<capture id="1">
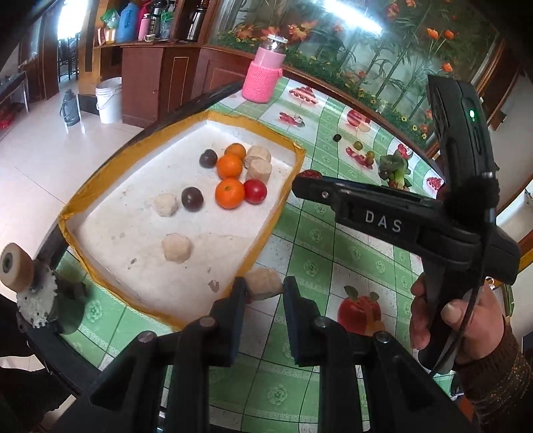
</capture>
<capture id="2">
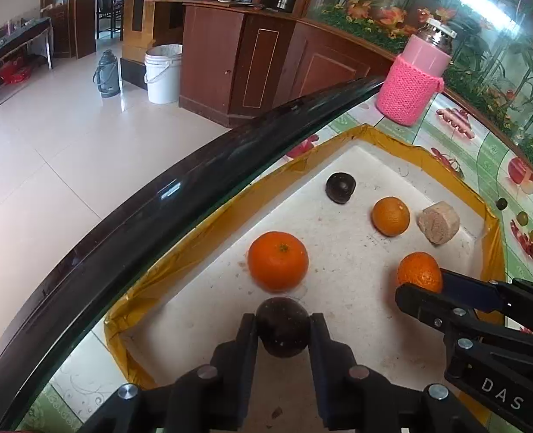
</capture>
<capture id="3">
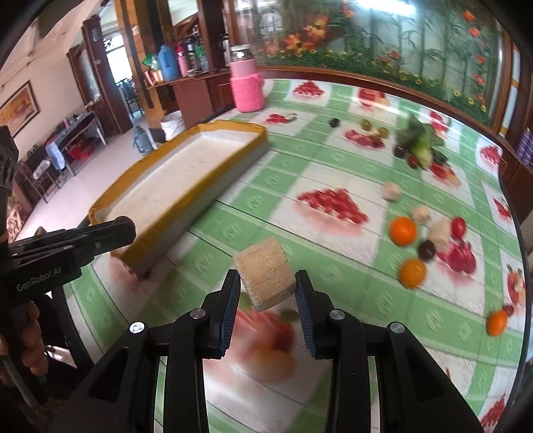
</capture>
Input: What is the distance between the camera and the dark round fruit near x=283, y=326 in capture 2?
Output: 10.7cm
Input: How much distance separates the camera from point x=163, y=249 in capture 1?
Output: 17.5cm
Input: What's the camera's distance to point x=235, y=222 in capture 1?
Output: 23.2cm
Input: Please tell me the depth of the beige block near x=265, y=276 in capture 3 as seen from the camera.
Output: 10.4cm
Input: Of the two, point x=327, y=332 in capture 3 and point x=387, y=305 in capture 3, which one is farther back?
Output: Point x=387, y=305 in capture 3
